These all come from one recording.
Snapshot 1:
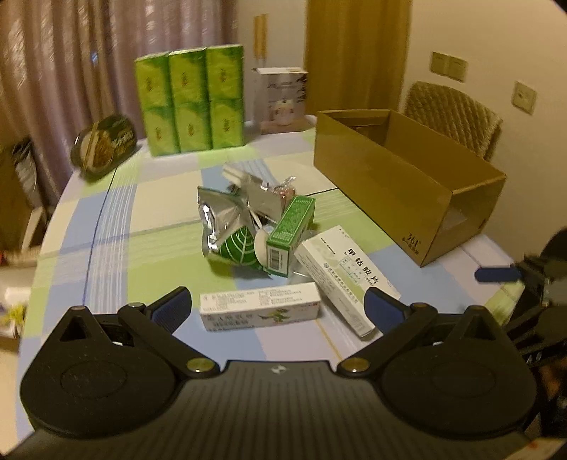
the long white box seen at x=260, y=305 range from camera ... 10.3 inches.
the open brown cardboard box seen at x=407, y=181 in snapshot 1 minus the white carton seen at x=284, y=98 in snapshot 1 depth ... -13.2 inches.
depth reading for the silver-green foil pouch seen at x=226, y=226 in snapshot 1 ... 13.6 inches.
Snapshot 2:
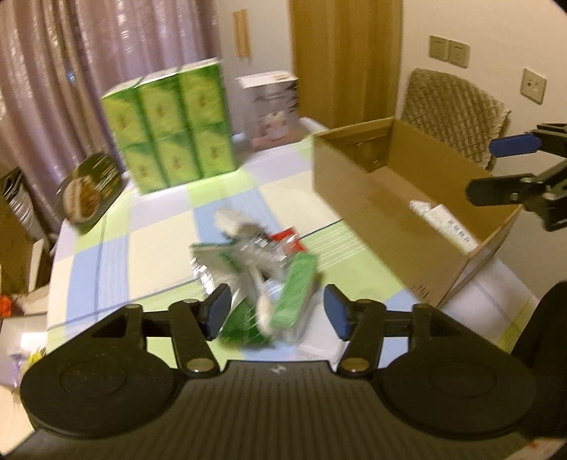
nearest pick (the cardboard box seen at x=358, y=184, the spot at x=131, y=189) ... The cardboard box seen at x=358, y=184.
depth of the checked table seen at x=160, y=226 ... 19.4 inches.
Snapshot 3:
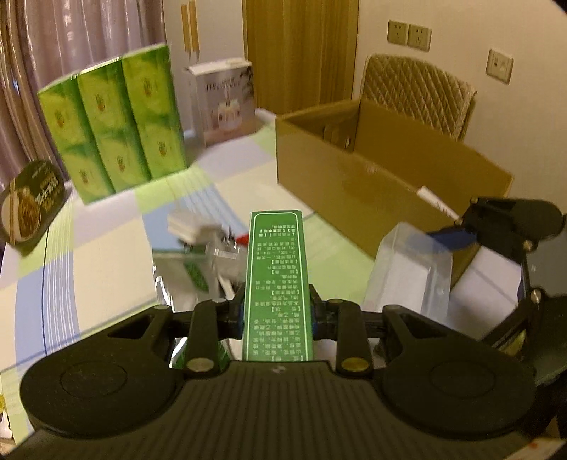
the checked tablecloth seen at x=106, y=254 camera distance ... 13.9 inches.
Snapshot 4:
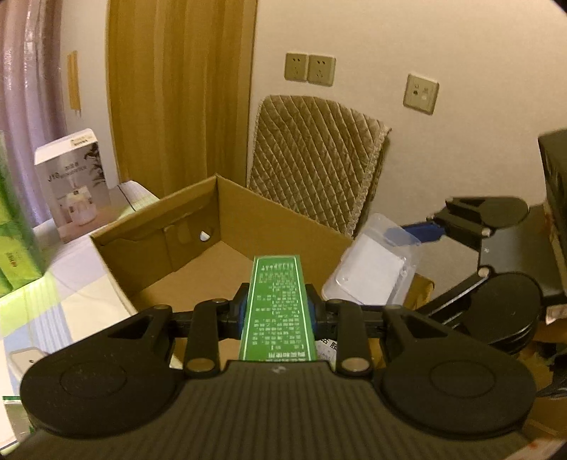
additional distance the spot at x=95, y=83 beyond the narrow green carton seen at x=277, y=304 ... 15.3 inches.
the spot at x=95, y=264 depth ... 15.0 inches.
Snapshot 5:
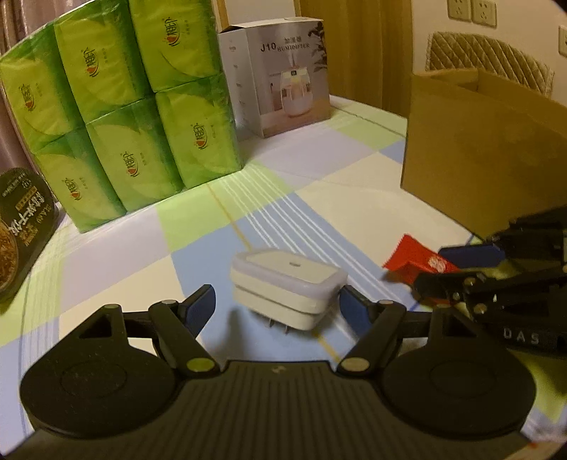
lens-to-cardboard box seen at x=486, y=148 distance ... 6.3 inches.
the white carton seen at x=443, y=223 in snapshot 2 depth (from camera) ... 15.1 inches.
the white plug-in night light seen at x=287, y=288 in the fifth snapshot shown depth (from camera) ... 5.4 inches.
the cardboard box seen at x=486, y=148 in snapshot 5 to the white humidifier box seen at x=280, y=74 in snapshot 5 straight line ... 11.7 inches.
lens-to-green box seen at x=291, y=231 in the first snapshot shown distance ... 12.8 inches.
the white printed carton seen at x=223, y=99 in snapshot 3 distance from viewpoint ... 20.7 inches.
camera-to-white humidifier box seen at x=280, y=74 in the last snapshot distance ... 13.6 inches.
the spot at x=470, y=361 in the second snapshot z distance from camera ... 2.0 inches.
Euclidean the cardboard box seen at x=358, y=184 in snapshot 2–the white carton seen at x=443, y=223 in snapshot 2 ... 6.5 inches.
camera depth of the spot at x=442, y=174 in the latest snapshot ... 8.4 inches.
